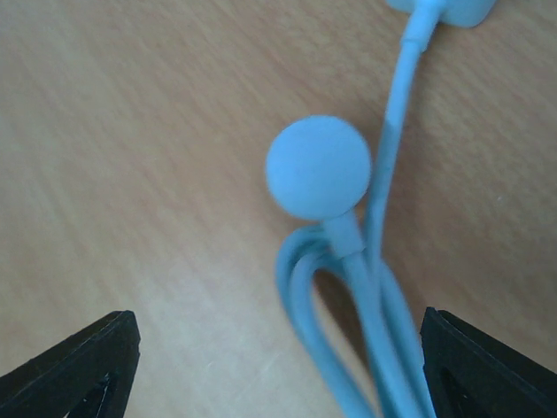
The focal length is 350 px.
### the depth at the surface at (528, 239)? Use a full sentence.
The estimated depth of the surface at (528, 239) from the camera is 129 mm.

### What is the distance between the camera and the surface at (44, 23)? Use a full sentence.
In this image, the depth of the surface at (44, 23) is roughly 205 mm.

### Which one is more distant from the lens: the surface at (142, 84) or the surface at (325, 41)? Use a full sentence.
Between the surface at (142, 84) and the surface at (325, 41), the one lying at greater depth is the surface at (142, 84).

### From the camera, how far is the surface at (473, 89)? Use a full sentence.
The camera sees the surface at (473, 89) at a depth of 138 mm.

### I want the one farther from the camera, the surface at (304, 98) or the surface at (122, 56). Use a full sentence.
Between the surface at (304, 98) and the surface at (122, 56), the greater distance from the camera belongs to the surface at (122, 56).

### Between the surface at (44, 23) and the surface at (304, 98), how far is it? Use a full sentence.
The direct distance between the surface at (304, 98) and the surface at (44, 23) works out to 171 mm.

